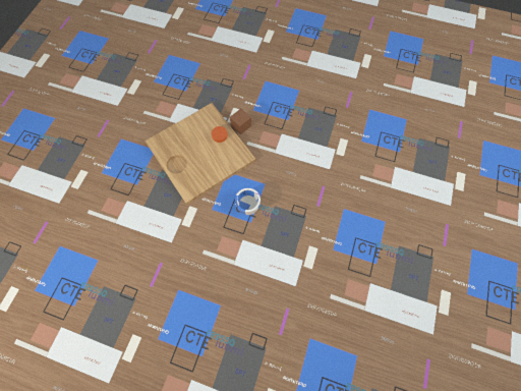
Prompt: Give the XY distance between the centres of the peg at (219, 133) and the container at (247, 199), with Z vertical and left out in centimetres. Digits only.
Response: 13.5

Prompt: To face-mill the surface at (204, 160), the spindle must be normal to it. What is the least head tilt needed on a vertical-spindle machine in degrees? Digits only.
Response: 0

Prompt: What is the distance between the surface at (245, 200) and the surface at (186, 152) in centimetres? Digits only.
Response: 13.3

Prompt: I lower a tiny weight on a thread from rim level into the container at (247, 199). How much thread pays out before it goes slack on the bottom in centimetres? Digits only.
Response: 2.1

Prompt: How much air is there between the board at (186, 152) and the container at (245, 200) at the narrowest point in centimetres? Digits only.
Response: 3.9

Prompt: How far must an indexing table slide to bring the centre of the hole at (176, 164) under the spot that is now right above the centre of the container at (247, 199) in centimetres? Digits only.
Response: 14.0

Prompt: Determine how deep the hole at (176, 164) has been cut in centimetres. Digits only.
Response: 0.8

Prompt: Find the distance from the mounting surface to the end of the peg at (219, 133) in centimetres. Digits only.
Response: 0.9

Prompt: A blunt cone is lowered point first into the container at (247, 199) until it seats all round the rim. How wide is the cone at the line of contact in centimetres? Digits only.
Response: 3.3

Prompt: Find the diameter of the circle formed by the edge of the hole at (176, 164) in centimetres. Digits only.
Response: 3.5

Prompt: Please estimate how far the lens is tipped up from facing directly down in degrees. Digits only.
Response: 21

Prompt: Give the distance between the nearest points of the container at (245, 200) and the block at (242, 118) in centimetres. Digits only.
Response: 11.3

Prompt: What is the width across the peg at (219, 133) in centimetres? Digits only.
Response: 2.8

